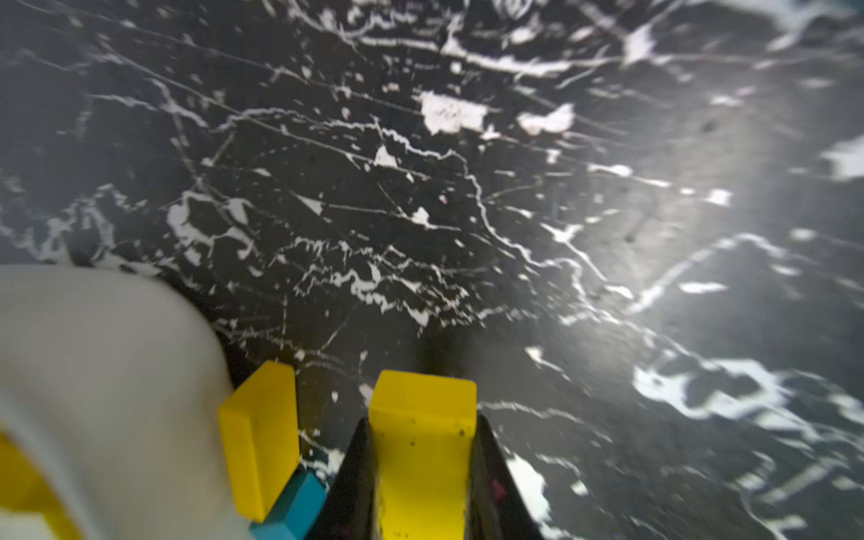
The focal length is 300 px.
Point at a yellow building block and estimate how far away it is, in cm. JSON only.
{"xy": [259, 413], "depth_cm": 11.6}
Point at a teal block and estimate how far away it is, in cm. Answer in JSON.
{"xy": [298, 505], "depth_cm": 14.4}
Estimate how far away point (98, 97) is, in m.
0.112
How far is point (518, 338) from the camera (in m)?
0.109
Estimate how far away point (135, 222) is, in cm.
12.8
